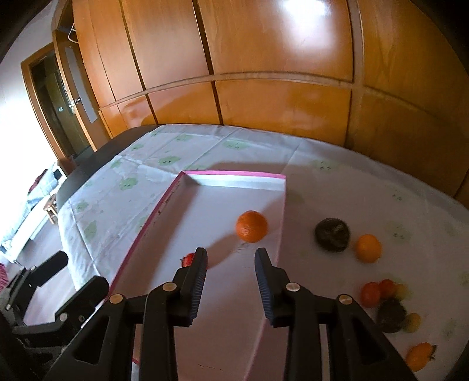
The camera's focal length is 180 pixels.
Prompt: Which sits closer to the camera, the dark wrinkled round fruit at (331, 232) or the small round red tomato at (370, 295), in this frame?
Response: small round red tomato

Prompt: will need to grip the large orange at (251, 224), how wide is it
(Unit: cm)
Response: 3.7

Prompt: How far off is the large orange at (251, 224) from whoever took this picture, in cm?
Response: 20.6

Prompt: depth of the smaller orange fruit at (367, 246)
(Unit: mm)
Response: 171

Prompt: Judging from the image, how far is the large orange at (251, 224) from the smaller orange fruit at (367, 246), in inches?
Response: 5.9

